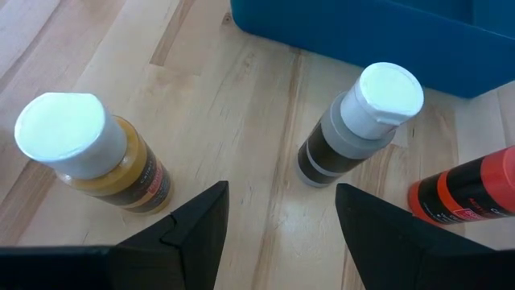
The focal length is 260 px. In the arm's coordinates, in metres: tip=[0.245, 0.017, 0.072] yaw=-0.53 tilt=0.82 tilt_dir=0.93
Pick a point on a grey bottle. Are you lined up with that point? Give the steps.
Grey bottle: pixel (359, 121)
Where the gripper would land if lowered straight down: (262, 224)
Error right in the image ≈ 0.029 m
Error up in the image ≈ 0.026 m
Image right, in the arm's axes = (cos(yaw), sin(yaw)) = (cos(-0.53), sin(-0.53)) = (0.863, -0.506)
Image up, in the arm's axes = (-sin(yaw), cos(yaw)) = (0.506, 0.863)
Move = error right * image right + error up * image up = 0.029 * (0.863, -0.506) + 0.026 * (0.506, 0.863) = (0.038, 0.008) m
New position = tip + move = (0.245, 0.017) + (0.038, 0.008) = (0.283, 0.025) m
Distance to move = sqrt(0.038^2 + 0.008^2) = 0.039 m
Lined up (within 0.02 m)? 0.039 >= 0.02, so no
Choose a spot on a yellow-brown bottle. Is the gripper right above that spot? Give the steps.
Yellow-brown bottle: pixel (96, 157)
Where the gripper would land if lowered straight down: (262, 224)
Error right in the image ≈ -0.068 m
Error up in the image ≈ 0.004 m
Image right, in the arm's axes = (cos(yaw), sin(yaw)) = (cos(-0.53), sin(-0.53)) = (0.863, -0.506)
Image up, in the arm's axes = (-sin(yaw), cos(yaw)) = (0.506, 0.863)
Move = error right * image right + error up * image up = -0.068 * (0.863, -0.506) + 0.004 * (0.506, 0.863) = (-0.057, 0.038) m
New position = tip + move = (0.245, 0.017) + (-0.057, 0.038) = (0.188, 0.055) m
Distance to move = sqrt((-0.057)^2 + 0.038^2) = 0.069 m
Lined up (within 0.02 m)? 0.069 >= 0.02, so no
